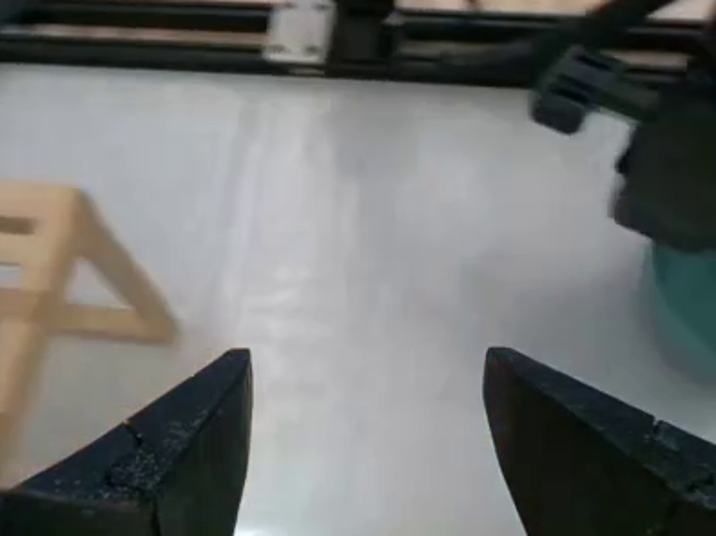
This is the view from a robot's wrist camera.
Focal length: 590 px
Which is more close to camera, the surface at (205, 180) or the surface at (492, 464)? the surface at (492, 464)
What's the 3D distance the surface at (274, 160) to the surface at (492, 464)? 11.5 inches
What's the range from the camera to the surface at (571, 263)? 17.7 inches
30 inches: is the surface at (274, 160) farther than that from the camera? (Y/N) N
